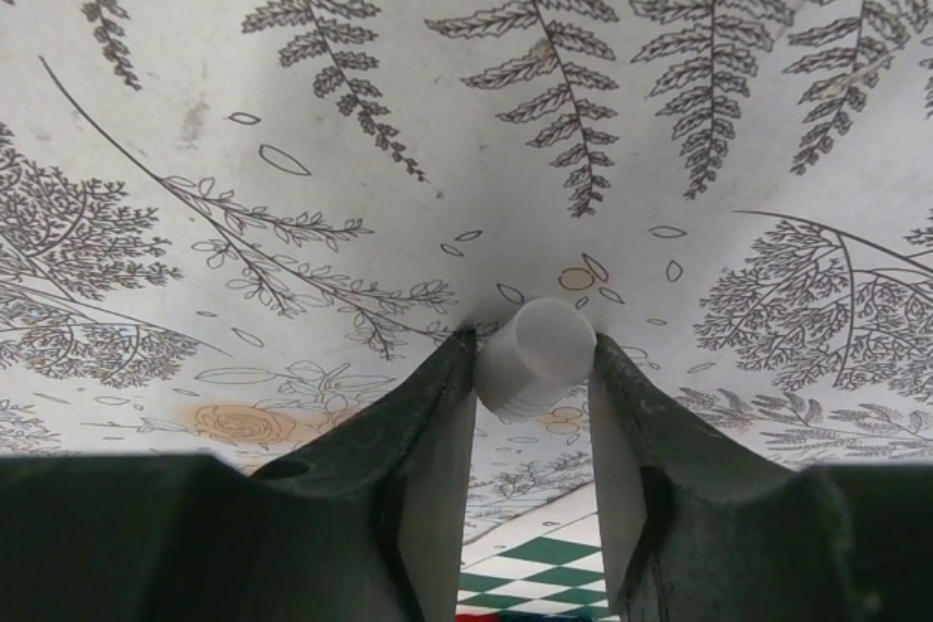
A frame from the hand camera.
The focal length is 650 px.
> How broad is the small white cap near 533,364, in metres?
0.019 m
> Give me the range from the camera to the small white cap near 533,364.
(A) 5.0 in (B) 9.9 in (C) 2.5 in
(A)
